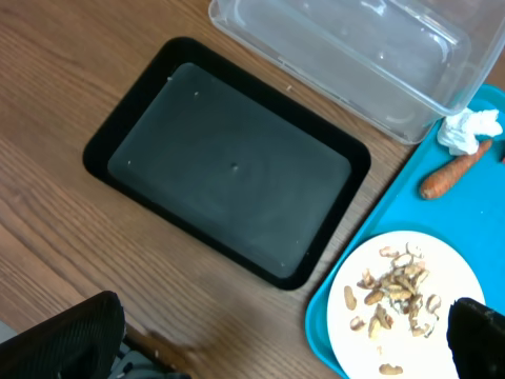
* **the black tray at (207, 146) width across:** 19.1 cm
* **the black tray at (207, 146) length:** 27.4 cm
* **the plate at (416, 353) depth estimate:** 38.3 cm
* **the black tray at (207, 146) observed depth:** 40.0 cm
